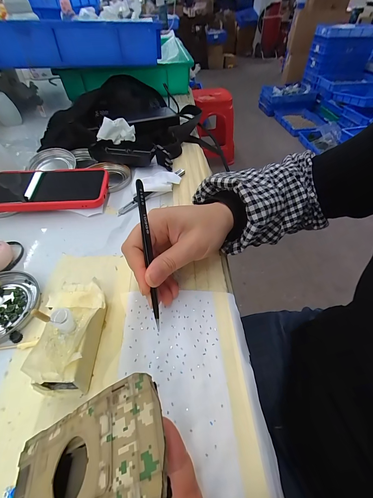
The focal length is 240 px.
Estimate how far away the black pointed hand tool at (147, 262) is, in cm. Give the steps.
Opposite edges: (139, 178), (158, 331)
Actual size parallel to the image plane ≈ 13.8 cm
Size in the image = √((158 - 139)² + (331 - 178)²) = 154 px
Depth = focal length × actual size / size in the image = 240 × 13.8 / 154 = 21.5 cm
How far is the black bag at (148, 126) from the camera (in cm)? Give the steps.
Opposite edges: (37, 149), (225, 156)
Actual size parallel to the image plane ≈ 37.2 cm
Size in the image = √((225 - 37)² + (156 - 149)²) = 188 px
Depth = focal length × actual size / size in the image = 240 × 37.2 / 188 = 47.5 cm
